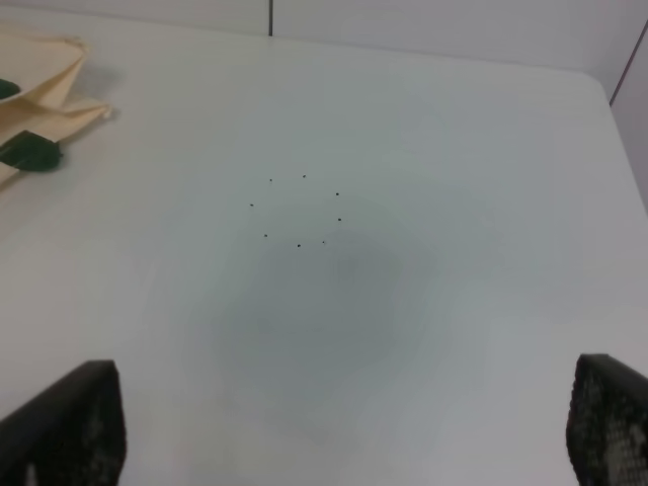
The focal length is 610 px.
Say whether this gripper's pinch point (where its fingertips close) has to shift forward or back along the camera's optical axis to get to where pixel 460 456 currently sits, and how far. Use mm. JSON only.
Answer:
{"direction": "forward", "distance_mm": 261}

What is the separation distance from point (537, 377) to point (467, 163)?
22.5cm

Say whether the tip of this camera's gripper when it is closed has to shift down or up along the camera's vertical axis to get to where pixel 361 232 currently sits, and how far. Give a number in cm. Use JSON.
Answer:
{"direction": "up", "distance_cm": 3.9}

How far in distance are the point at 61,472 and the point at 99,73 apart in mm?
620

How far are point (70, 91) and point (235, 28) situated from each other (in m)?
0.205

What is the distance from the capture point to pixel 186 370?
1.346 feet

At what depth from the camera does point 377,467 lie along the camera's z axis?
0.373 meters

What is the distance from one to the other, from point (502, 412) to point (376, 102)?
13.75 inches

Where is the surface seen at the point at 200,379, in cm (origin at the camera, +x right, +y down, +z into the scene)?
(-8.2, 8.9, 40.6)

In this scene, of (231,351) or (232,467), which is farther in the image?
(231,351)

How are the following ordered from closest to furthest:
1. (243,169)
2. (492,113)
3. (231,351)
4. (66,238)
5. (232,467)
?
(232,467) < (231,351) < (66,238) < (243,169) < (492,113)

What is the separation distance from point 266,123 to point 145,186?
13.8 centimetres

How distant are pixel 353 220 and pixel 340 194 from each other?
3.2 centimetres

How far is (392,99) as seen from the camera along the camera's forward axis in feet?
2.099

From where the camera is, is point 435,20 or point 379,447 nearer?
point 379,447

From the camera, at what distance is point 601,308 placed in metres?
0.468

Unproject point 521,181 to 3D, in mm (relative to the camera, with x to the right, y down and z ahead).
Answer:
(177, -56, 562)

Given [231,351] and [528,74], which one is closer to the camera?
[231,351]

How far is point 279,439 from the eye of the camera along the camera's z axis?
1.248 feet

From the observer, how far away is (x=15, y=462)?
0.248 feet

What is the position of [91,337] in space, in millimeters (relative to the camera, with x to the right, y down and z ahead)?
(-160, 64, 424)

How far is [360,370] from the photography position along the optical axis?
418 millimetres

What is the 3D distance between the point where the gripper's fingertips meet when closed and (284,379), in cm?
29.7

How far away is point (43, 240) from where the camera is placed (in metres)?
0.481

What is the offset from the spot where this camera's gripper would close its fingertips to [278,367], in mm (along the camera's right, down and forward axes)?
(-34, 53, 296)

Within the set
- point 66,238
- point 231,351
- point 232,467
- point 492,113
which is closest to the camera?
point 232,467

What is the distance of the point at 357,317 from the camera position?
448mm
